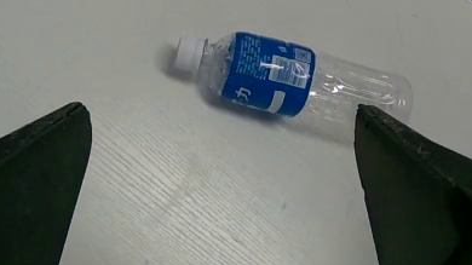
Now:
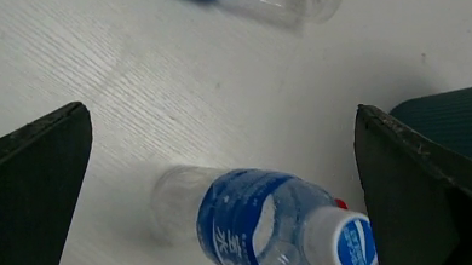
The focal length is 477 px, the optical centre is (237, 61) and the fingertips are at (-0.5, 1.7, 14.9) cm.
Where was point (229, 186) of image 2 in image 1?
out of view
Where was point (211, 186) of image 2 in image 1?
out of view
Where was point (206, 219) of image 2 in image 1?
out of view
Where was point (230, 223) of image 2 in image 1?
out of view
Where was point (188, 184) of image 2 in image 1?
out of view
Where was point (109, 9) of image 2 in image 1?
[177, 128]
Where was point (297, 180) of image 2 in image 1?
out of view
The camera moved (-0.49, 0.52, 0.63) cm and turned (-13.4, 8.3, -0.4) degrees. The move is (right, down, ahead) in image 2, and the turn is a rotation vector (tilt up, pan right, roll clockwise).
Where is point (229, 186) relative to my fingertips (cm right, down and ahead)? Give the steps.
Same point in image 1: out of view, so can't triangulate
Depth by eye: about 28.4 cm
Right of the camera = (x - centre x) * depth / focal length = (229 - 237) * 28.4 / 477 = -0.5 cm
Down from the camera = (y - centre y) * depth / focal length = (186 - 61) * 28.4 / 477 = 7.4 cm
Offset = (right, down, depth) - fingertips = (-0.5, 7.4, 28.4) - (-0.5, 1.7, 14.9) = (0.0, 5.7, 13.5) cm
Would closing now pinch that exact spot? no
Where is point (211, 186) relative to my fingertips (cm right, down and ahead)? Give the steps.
Same point in image 1: out of view, so can't triangulate
Depth by eye: about 30.3 cm
Right of the camera = (x - centre x) * depth / focal length = (211 - 237) * 30.3 / 477 = -1.7 cm
Down from the camera = (y - centre y) * depth / focal length = (186 - 61) * 30.3 / 477 = 7.9 cm
Offset = (right, down, depth) - fingertips = (-1.7, 7.9, 30.3) - (-0.5, 1.7, 14.9) = (-1.2, 6.2, 15.4) cm
Would closing now pinch that exact spot? no
